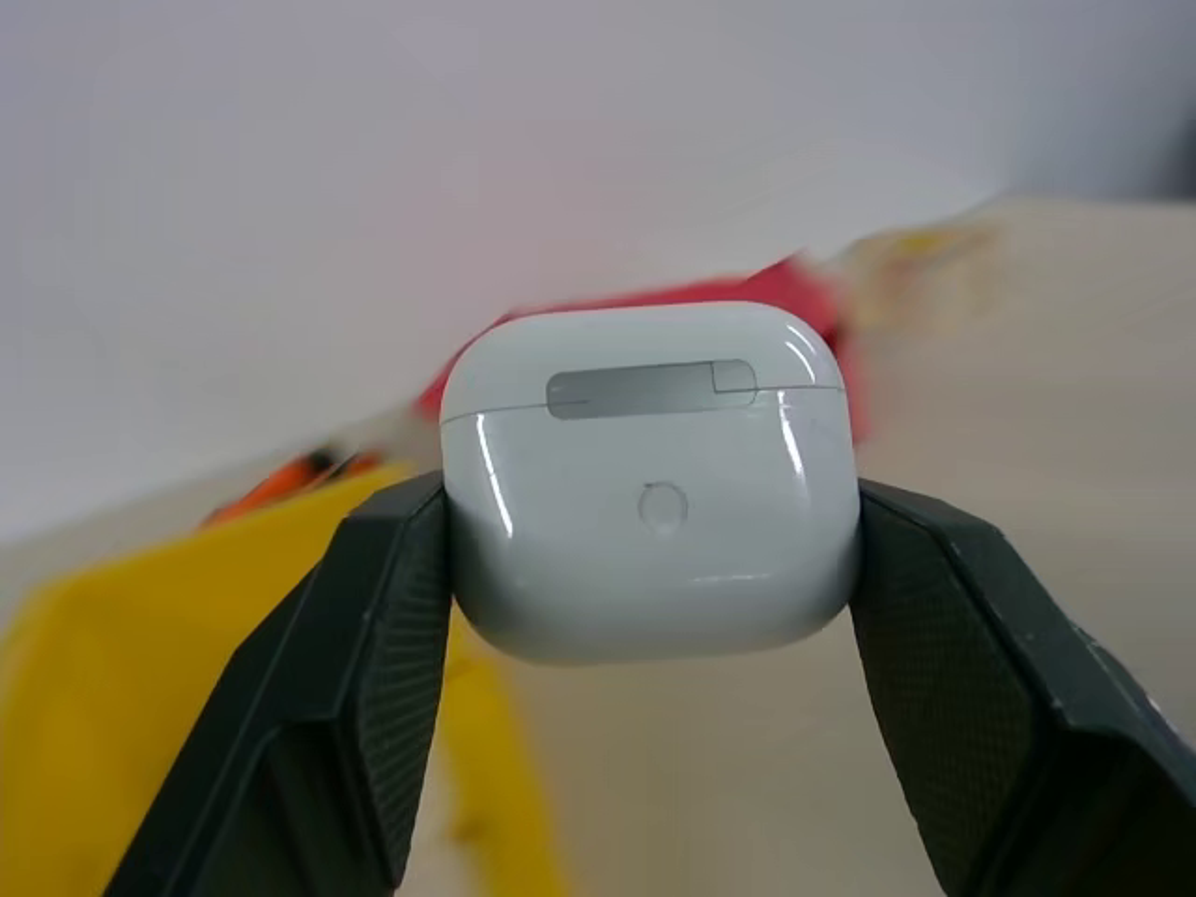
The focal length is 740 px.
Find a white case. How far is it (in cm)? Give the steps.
Pixel: (649, 479)
Edges: (449, 495), (855, 470)
Span in pixels = sqrt((855 - 449)^2 + (495 - 470)^2) = 407 px
True span ≈ 5.1 cm
Depth = focal length * true span / span in pixels = 740 * 5.1 / 407 = 9.3 cm
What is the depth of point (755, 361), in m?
0.094
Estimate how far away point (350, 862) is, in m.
0.065
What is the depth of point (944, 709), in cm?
6.9
